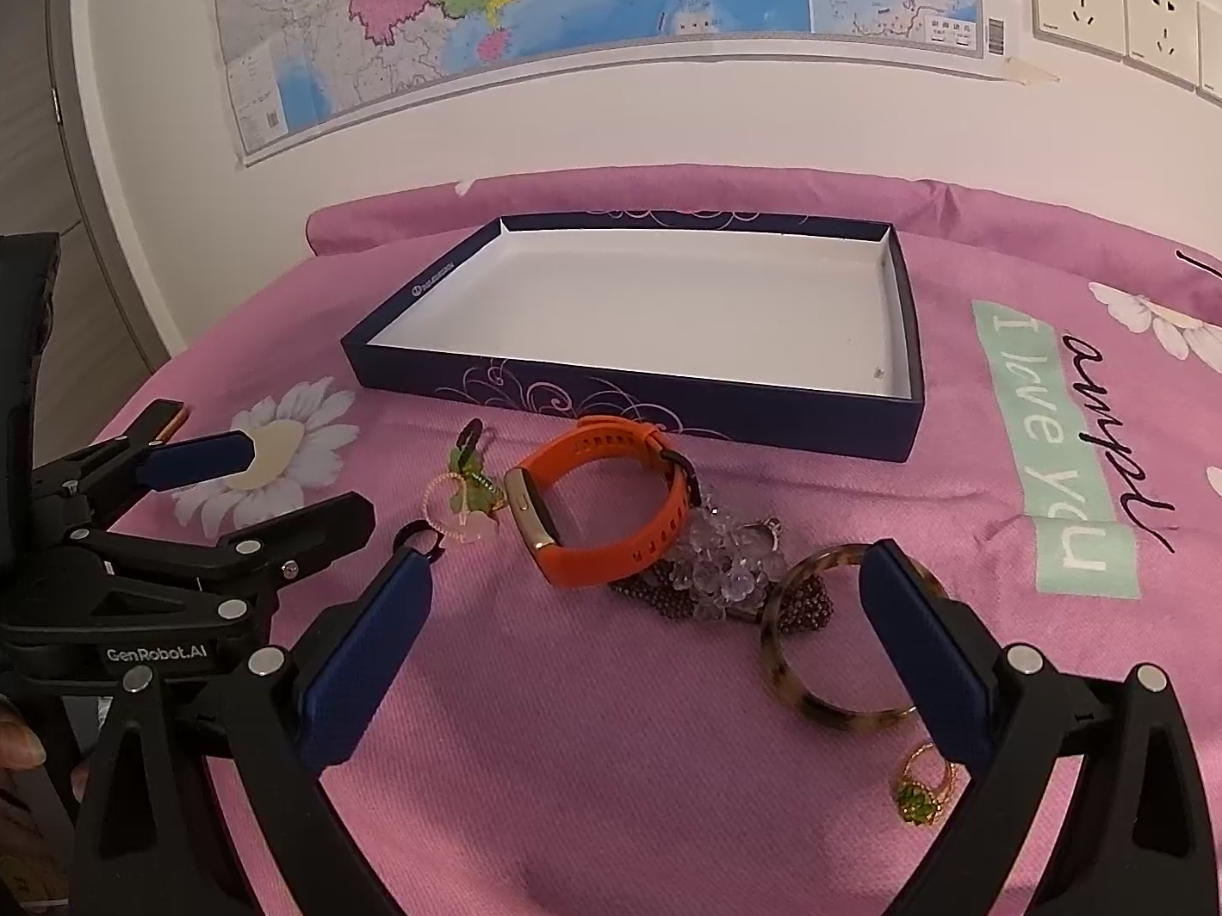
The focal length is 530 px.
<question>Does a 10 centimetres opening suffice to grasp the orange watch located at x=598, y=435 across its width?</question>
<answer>yes</answer>
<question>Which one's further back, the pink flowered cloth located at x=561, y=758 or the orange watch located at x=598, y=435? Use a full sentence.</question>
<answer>As for the pink flowered cloth located at x=561, y=758 and the orange watch located at x=598, y=435, the farther away is the orange watch.</answer>
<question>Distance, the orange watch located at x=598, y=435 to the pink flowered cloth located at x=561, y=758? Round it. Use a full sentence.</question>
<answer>The Euclidean distance from the orange watch located at x=598, y=435 to the pink flowered cloth located at x=561, y=758 measures 12 centimetres.</answer>
